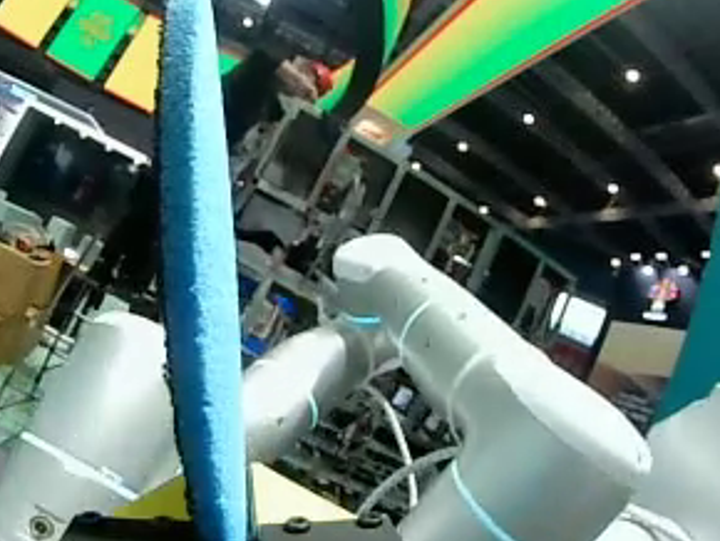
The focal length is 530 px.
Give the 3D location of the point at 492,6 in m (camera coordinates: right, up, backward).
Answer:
(1.316, 2.383, -4.304)

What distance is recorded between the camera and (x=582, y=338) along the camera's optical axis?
23.571ft

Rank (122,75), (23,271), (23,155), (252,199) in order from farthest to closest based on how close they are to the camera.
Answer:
(122,75) → (23,155) → (23,271) → (252,199)

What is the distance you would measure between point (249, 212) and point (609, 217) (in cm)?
631.7

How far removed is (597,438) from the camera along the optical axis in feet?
0.945

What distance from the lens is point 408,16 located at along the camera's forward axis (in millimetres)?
5274

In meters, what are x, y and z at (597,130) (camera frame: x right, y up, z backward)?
(3.120, 1.759, -6.137)

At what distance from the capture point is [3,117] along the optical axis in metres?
5.333

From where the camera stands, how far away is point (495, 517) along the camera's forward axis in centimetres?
29.3

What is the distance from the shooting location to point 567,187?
7.268m

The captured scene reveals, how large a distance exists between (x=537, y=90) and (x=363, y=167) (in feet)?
14.893

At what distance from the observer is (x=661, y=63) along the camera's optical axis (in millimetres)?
4673

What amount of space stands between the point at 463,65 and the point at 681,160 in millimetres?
3173

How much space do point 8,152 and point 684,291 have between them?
9.578 m

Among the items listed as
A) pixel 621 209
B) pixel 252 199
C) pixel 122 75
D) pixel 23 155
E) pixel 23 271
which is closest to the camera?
pixel 252 199

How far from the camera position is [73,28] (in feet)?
18.458

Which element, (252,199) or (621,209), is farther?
(621,209)

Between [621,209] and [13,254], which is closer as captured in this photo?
[13,254]

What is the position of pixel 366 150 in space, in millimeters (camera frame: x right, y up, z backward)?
(38, 551, -2385)

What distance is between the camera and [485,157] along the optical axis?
7.276m

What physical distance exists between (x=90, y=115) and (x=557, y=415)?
6844mm

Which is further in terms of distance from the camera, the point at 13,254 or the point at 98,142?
the point at 98,142

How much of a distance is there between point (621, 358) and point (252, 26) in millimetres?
6796
